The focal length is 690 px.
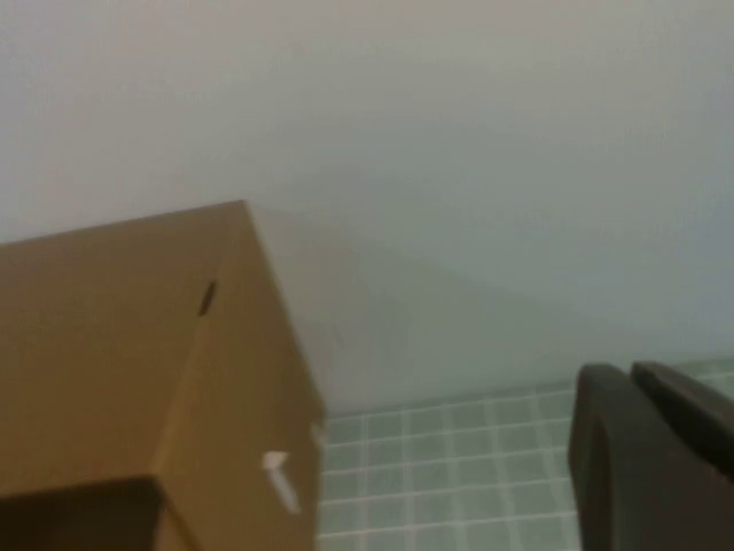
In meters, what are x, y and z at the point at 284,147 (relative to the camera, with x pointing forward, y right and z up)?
(0.635, -0.066, 0.132)

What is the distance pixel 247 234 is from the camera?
2.167 feet

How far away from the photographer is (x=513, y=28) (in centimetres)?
56.5

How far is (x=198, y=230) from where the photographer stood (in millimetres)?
647

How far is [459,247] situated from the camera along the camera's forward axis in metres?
0.692

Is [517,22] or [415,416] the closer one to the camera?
[517,22]

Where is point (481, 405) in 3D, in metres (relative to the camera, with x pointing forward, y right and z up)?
(0.787, 0.141, -0.131)

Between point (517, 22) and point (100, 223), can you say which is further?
point (100, 223)

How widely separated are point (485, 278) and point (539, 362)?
0.132m

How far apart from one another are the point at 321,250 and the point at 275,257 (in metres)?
0.048

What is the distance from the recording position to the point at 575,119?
608mm

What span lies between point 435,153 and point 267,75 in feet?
0.536

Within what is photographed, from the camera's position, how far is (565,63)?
580 millimetres

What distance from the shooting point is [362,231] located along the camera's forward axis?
68.9 centimetres

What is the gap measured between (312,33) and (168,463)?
1.182ft

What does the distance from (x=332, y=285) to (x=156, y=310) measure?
229 mm

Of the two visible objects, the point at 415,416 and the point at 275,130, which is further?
the point at 415,416

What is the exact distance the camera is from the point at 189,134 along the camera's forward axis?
633 millimetres

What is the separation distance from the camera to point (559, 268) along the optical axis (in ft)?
2.299

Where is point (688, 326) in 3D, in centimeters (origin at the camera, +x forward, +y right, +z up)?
(73.5, 34.9, -3.8)

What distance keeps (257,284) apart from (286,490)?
192 mm
